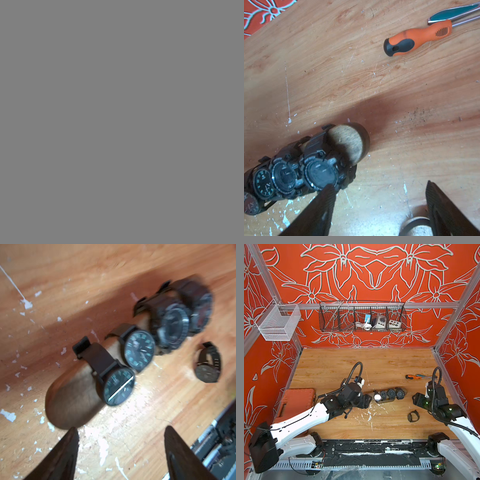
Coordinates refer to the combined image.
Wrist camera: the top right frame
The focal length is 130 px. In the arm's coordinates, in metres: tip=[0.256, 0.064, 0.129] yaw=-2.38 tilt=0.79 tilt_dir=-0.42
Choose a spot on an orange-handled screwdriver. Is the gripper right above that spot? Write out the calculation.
Orange-handled screwdriver: at (417, 39)
Going straight down, the gripper lands at: (409, 169)
Offset right in the picture ≈ 0.027 m
Offset up in the picture ≈ 0.192 m
Picture right, in the arm's axes = (cos(yaw), sin(yaw)) = (cos(-2.38), sin(-2.38)) = (-0.724, -0.690)
Picture up, in the arm's axes = (-sin(yaw), cos(yaw)) = (0.690, -0.724)
Move = offset right × picture right + offset up × picture up = 0.027 × (-0.724, -0.690) + 0.192 × (0.690, -0.724) = (0.113, -0.158) m
Target = tip + move = (0.256, 0.064) + (0.113, -0.158) = (0.369, -0.094) m
Distance to move = √(0.113² + (-0.158)²) = 0.194 m
Lined up (within 0.02 m)? 0.194 ≥ 0.02, so no
